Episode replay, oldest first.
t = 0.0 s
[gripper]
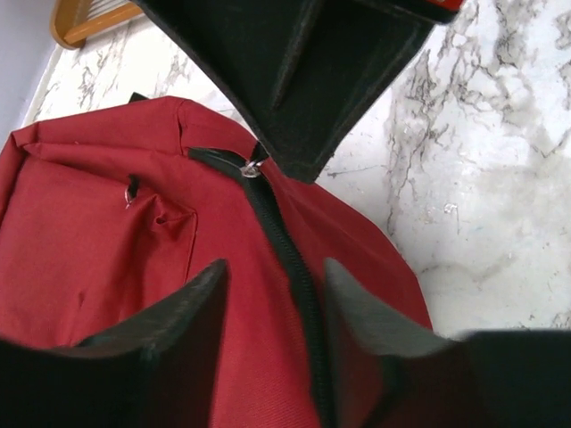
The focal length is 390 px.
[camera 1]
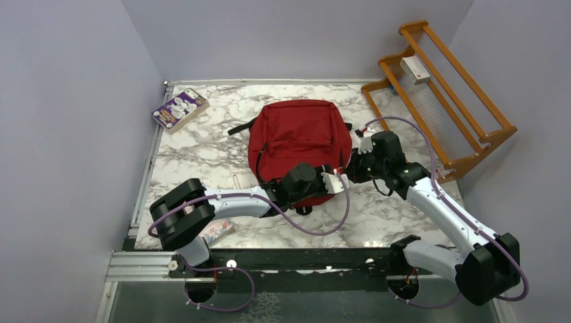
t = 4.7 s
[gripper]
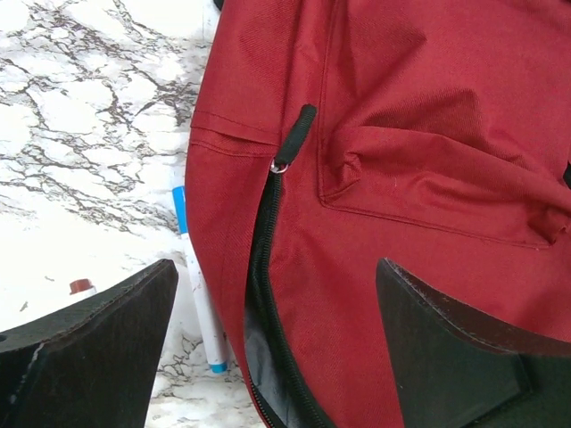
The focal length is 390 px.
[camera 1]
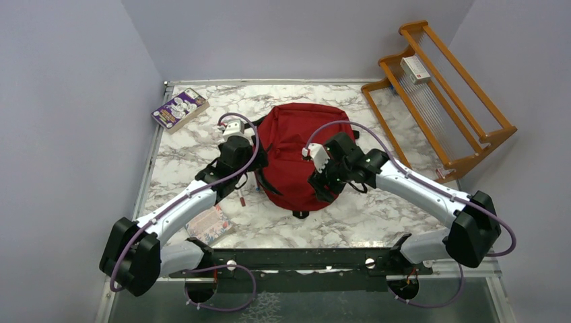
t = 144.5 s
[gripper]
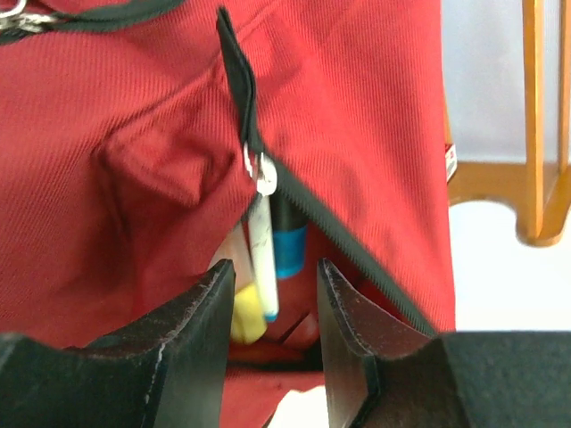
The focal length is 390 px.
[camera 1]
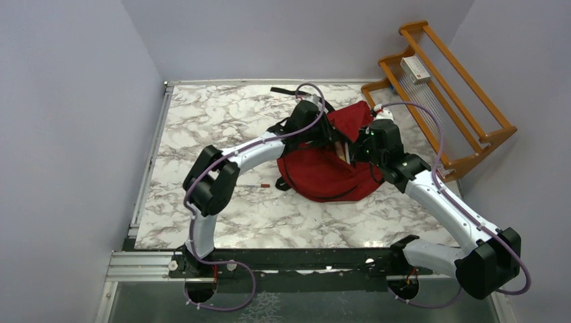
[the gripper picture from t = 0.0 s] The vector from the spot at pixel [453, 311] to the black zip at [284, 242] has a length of 5.1 in.
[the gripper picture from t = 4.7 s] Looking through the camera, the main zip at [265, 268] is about 8.7 in away.
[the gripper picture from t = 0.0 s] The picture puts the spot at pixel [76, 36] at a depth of 19.0 in.
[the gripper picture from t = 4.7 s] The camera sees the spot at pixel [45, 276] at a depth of 9.0 in.
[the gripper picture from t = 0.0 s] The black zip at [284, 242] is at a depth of 5.7 in.
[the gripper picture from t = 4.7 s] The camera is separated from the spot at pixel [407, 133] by 9.9 in.
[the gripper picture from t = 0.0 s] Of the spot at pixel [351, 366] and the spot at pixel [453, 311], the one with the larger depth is the spot at pixel [453, 311].
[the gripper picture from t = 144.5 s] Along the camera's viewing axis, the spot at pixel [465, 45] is 18.7 in out.
